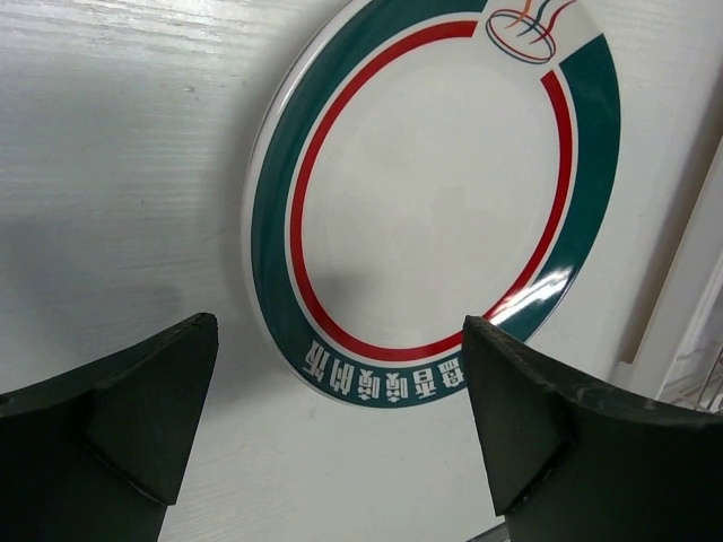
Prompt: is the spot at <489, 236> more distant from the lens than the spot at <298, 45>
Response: Yes.

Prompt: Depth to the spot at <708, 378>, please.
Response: About 17.8 inches.

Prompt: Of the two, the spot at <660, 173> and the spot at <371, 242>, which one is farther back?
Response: The spot at <660, 173>.

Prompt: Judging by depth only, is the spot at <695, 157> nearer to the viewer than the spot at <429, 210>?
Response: No.

